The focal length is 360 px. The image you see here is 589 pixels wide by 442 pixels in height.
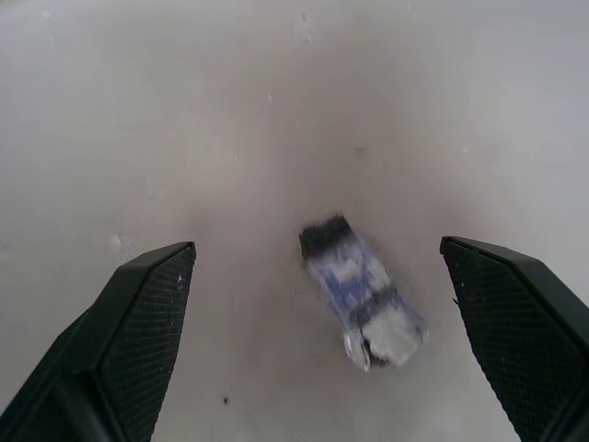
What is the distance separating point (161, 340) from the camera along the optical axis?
0.251 ft

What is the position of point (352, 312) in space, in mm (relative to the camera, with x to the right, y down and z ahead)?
(17, 25, 98)

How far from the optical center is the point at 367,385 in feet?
0.318

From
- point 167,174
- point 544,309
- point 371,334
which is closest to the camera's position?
point 544,309

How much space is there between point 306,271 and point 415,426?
49 mm

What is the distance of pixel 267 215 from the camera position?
0.375 ft

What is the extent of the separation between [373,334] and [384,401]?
18 millimetres

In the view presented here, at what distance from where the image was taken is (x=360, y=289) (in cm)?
10.1

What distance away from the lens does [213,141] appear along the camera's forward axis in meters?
0.123

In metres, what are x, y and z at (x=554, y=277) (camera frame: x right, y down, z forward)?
(0.053, 0.012, 0.072)

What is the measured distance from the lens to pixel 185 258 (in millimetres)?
92

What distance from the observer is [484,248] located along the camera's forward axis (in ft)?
0.283

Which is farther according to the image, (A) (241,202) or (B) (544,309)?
(A) (241,202)

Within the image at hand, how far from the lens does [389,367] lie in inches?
3.85

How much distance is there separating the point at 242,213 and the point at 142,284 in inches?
1.93

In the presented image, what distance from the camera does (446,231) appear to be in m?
0.110

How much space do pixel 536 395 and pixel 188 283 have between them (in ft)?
0.249

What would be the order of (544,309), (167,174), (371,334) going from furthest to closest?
(167,174) > (371,334) > (544,309)

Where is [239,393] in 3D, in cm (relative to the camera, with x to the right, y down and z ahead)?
(-1.3, 4.3, 9.0)

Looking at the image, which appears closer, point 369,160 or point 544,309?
point 544,309

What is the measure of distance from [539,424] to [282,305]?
0.206 ft

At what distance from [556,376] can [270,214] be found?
8.0 cm
